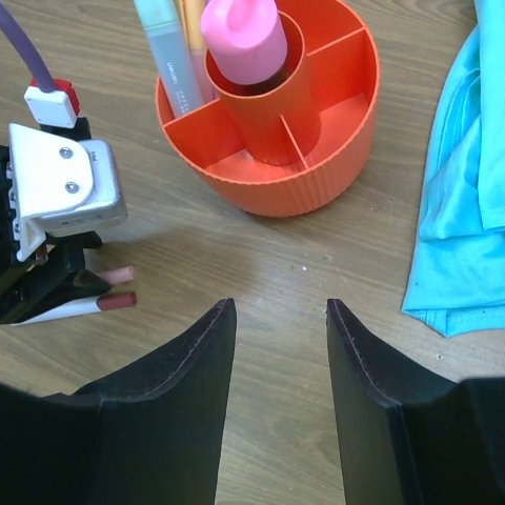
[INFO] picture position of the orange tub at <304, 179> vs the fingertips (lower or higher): Higher
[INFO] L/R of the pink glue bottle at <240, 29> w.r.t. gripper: Left
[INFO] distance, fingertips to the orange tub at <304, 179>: 12.6 centimeters
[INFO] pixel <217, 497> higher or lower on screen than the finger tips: Lower
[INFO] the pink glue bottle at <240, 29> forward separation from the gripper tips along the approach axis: 14.0 centimeters
